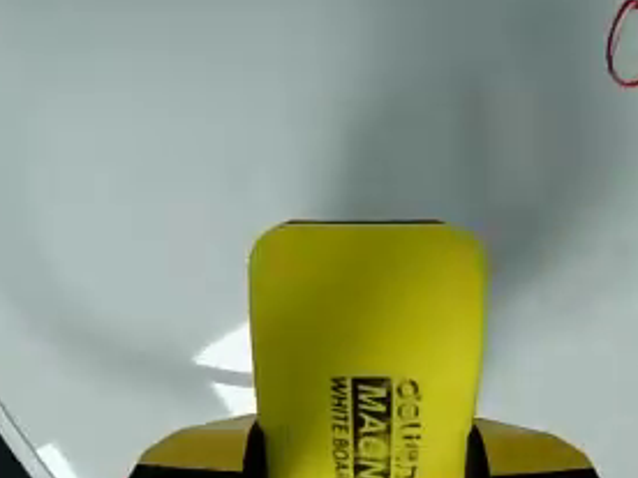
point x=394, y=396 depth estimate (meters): 0.096
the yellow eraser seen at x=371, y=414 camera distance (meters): 0.097
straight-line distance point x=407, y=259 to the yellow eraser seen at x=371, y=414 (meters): 0.033
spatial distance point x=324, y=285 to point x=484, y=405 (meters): 0.117
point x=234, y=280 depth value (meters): 0.182
